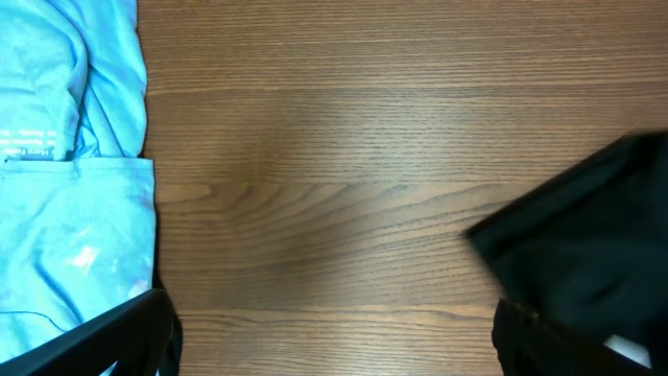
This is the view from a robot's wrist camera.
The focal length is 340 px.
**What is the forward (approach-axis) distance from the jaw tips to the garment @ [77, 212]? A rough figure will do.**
18 centimetres

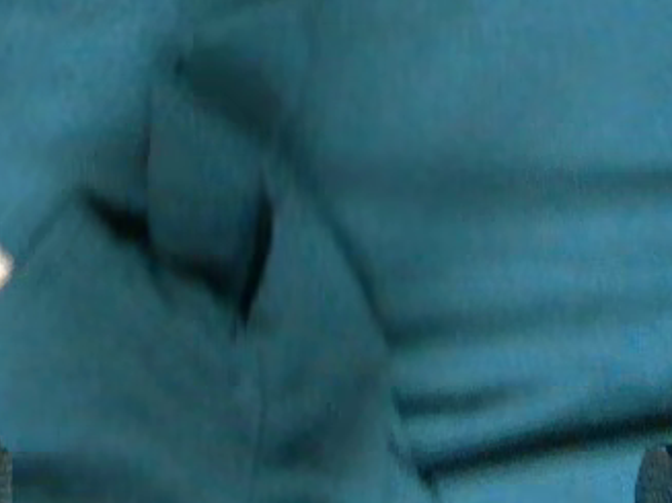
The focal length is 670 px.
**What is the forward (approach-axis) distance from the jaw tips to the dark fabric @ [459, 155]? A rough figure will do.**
16 centimetres

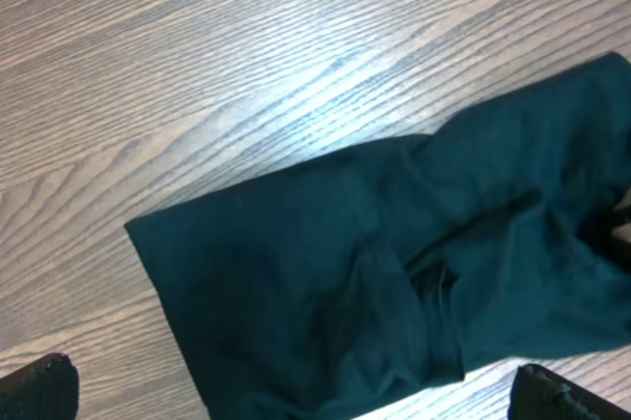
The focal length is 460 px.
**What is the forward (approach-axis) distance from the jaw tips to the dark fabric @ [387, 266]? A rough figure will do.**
25 centimetres

